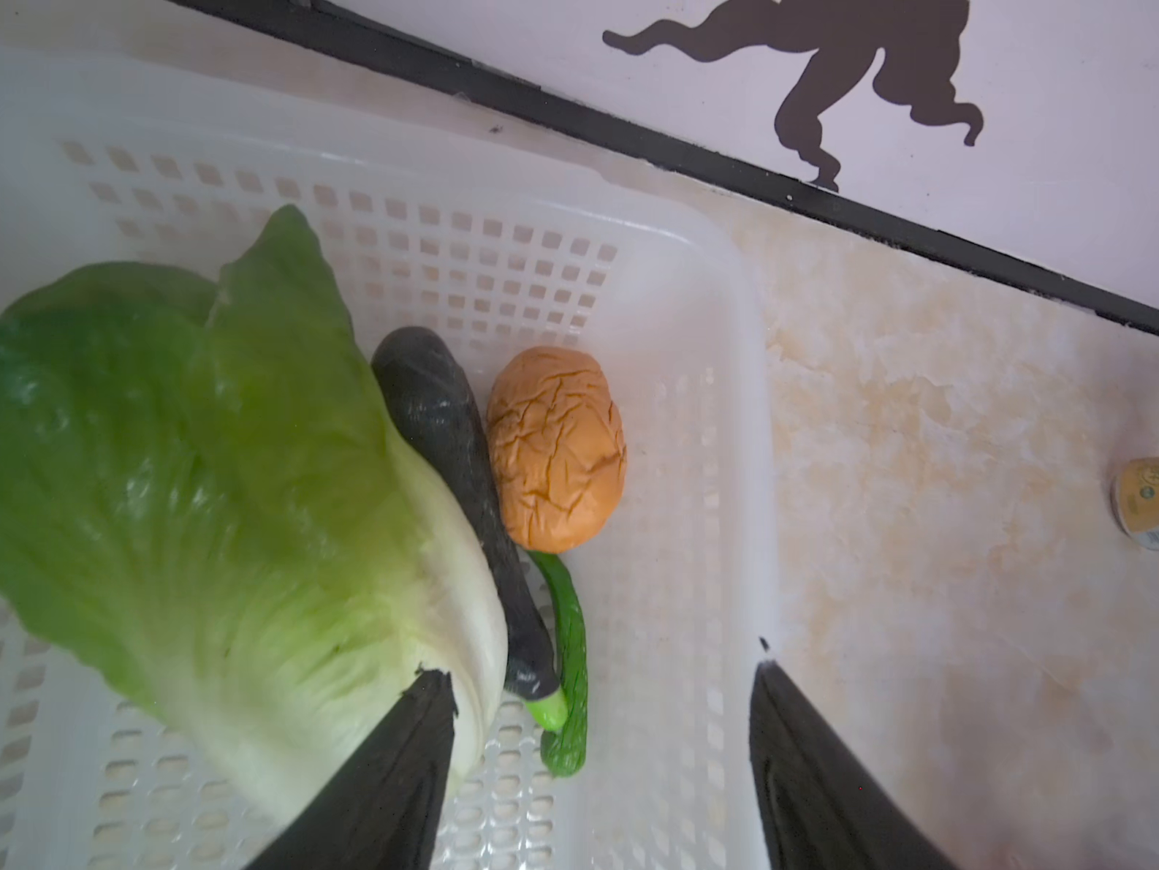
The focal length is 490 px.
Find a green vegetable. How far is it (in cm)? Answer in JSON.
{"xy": [147, 452], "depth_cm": 10.5}
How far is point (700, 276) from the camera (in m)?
0.180
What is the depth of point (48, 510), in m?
0.100
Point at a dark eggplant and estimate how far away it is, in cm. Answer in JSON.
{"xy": [425, 388], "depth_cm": 19.5}
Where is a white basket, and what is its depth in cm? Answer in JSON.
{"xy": [55, 166], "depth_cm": 13.2}
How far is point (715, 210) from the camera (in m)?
0.309
